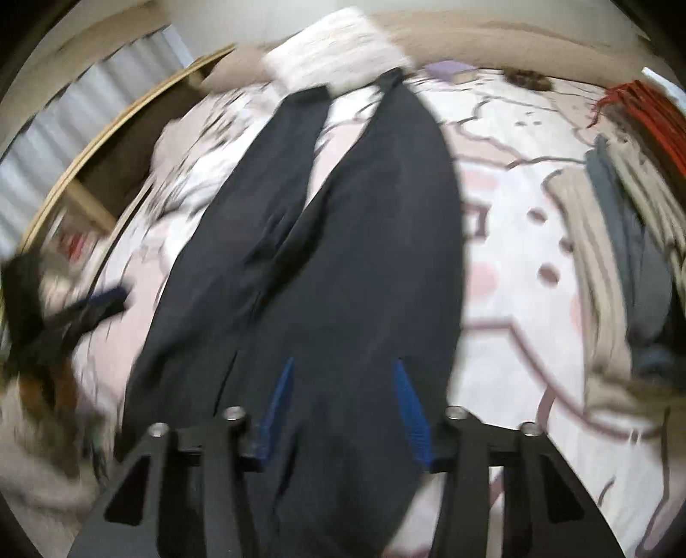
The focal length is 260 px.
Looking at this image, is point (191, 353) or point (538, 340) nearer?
point (538, 340)

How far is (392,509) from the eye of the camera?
0.13 m

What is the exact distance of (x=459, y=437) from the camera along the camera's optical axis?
0.06 meters

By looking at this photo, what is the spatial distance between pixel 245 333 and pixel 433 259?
0.19 metres

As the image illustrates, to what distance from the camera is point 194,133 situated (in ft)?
1.82

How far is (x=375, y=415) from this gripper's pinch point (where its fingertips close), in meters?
0.07

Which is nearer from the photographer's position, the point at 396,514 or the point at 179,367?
the point at 396,514

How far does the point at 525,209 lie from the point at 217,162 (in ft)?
1.91

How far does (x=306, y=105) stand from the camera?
530mm

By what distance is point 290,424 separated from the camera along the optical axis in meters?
0.18

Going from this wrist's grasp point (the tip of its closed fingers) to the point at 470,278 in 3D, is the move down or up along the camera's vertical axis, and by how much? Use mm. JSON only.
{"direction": "up", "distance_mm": 49}

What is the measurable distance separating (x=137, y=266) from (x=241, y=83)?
31.08 inches

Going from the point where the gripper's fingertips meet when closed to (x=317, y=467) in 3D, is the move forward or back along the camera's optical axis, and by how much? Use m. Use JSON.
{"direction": "forward", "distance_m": 0.030}

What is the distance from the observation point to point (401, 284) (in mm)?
217

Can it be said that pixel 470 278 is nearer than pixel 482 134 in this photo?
Yes

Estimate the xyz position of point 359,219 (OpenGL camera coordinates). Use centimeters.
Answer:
(1.7, 7.7, -26.9)

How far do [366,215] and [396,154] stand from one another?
117mm

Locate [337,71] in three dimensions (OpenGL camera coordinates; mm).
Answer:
(-14, 602, -532)

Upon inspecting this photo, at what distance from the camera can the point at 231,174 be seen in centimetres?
45.9

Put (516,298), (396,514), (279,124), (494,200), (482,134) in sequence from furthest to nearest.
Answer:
(279,124) → (482,134) → (494,200) → (516,298) → (396,514)

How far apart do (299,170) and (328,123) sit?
0.554 feet

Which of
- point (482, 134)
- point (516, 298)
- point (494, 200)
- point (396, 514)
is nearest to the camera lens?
point (396, 514)

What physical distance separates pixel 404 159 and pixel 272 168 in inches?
8.98

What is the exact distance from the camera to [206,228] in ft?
1.22

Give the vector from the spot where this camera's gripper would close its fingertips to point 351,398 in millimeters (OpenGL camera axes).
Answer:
(5, -39, -52)

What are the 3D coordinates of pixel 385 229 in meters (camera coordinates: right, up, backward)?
(0.041, 0.063, -0.252)

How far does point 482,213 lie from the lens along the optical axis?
229 millimetres
